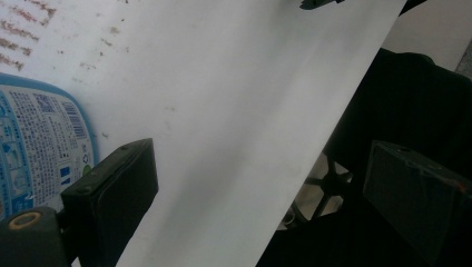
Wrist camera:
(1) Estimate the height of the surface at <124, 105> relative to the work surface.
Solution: 0 mm
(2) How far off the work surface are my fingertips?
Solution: 76 mm
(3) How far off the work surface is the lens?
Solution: 185 mm
